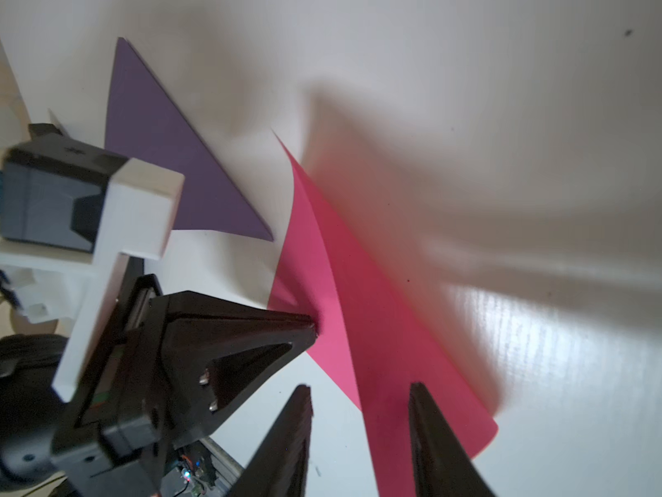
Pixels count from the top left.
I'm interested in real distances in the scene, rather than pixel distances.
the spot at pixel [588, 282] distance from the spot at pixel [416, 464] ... 8.0cm
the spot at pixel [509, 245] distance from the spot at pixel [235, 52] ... 15.9cm
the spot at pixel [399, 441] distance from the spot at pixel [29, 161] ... 15.7cm
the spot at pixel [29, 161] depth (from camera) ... 10.4cm
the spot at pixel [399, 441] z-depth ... 10.0cm
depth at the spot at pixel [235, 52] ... 15.0cm
